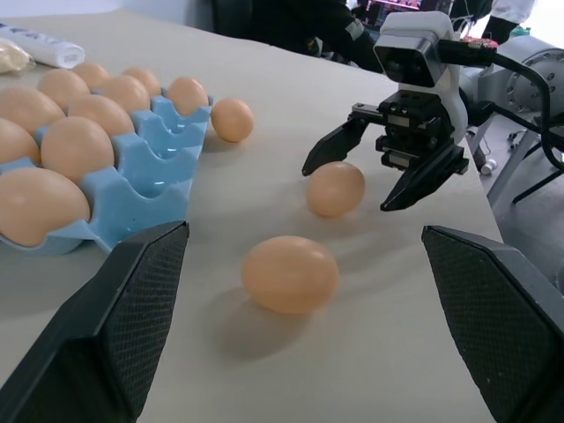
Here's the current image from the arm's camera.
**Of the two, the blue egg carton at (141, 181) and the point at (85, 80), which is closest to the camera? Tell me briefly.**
Going with the blue egg carton at (141, 181).

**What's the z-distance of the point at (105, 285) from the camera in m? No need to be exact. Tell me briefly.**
The depth is 0.07 m.

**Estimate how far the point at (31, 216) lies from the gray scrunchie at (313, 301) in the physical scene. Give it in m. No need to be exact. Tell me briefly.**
I don't see any gray scrunchie in this image.

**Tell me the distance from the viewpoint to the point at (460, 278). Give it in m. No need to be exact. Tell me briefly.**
0.08 m.

